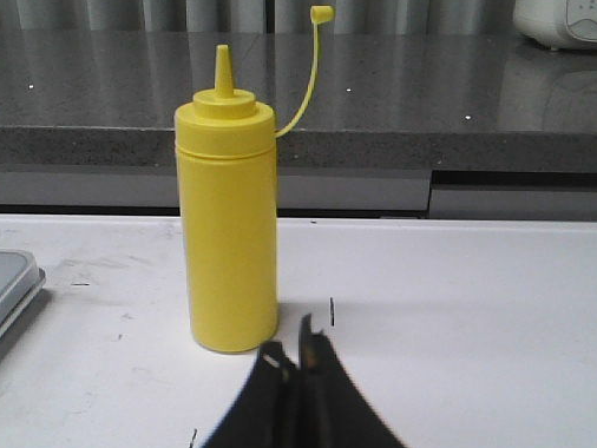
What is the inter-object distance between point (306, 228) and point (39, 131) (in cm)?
27.1

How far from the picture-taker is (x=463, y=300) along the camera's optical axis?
467 millimetres

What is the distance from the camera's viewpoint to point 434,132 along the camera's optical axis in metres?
0.545

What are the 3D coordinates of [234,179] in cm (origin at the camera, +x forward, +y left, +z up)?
(33.8, 3.8, 2.6)

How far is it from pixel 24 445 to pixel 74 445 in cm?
2.8

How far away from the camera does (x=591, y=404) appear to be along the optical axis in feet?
1.192

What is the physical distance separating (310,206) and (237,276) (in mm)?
242

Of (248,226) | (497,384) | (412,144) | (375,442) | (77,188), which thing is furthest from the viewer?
(77,188)

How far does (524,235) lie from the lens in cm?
56.6

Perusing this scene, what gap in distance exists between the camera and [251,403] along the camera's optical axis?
8.7cm

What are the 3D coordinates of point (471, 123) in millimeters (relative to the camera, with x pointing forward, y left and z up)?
(568, -167, 97)

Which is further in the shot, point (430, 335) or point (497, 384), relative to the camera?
point (430, 335)

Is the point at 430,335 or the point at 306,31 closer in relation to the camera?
the point at 430,335

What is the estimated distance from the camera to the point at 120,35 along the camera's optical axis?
105.3cm

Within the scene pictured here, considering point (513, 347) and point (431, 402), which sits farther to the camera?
point (513, 347)

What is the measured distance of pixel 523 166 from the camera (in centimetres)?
55.8

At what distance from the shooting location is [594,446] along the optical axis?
333 millimetres

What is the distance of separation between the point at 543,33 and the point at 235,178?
2.469 feet

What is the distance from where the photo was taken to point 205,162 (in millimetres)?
334

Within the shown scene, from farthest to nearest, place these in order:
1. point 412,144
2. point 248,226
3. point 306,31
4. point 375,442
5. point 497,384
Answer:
1. point 306,31
2. point 412,144
3. point 497,384
4. point 248,226
5. point 375,442

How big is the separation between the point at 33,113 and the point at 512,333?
0.493m

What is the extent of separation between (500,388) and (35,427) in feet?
0.934

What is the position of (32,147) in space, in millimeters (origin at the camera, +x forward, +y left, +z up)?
(557, 256, 73)
